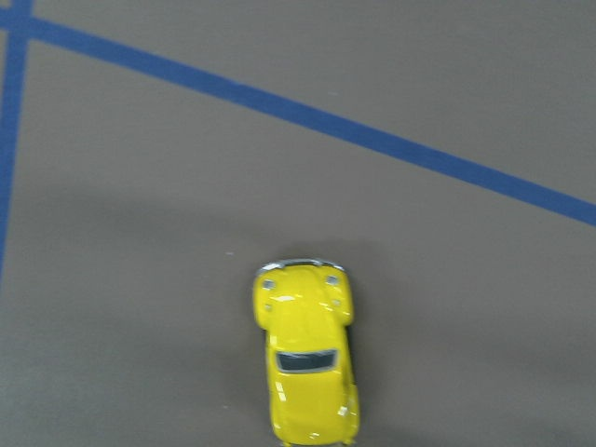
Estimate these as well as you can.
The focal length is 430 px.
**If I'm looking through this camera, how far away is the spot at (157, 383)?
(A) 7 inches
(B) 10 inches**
B

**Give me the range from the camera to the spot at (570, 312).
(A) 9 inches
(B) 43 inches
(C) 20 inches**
A

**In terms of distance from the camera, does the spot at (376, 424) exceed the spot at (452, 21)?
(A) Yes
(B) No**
A

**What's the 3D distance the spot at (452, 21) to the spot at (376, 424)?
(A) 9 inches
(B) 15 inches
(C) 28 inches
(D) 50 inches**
A

